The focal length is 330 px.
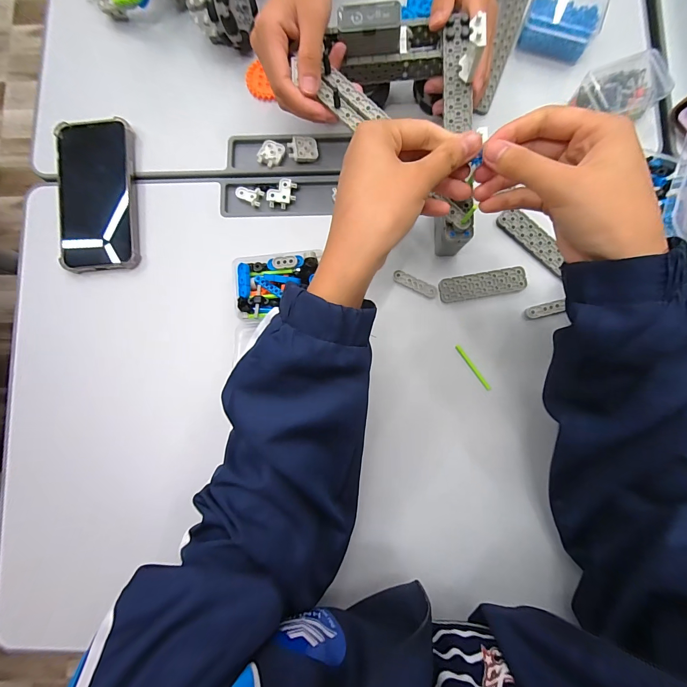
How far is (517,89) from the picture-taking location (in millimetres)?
374

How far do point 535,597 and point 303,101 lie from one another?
1.649ft

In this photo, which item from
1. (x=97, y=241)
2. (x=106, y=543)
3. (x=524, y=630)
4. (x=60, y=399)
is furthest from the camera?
(x=106, y=543)

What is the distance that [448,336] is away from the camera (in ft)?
1.140

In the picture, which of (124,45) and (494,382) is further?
(124,45)

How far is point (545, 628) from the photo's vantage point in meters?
0.203

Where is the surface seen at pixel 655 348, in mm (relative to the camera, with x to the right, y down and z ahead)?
(190, 3, 203)

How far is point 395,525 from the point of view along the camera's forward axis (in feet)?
1.103

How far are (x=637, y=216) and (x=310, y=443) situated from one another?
0.248m

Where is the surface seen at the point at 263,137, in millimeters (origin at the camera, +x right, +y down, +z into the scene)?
(-89, -230, 372)

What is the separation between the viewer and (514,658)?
0.674ft

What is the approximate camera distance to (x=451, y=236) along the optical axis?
299mm

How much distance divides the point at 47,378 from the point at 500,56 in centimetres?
62.7

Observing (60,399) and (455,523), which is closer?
(455,523)

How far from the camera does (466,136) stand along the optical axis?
0.752ft

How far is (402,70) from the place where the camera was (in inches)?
12.59

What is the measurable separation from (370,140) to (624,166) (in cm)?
15.2

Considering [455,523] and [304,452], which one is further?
[455,523]

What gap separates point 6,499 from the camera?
1.136 ft

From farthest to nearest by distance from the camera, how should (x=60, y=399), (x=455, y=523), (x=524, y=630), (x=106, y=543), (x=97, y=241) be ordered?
(x=106, y=543) → (x=60, y=399) → (x=97, y=241) → (x=455, y=523) → (x=524, y=630)

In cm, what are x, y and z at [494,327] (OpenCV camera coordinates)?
(15.7, -1.6, 34.7)

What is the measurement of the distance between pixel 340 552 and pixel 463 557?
0.132m

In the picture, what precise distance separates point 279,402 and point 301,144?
11.47 inches
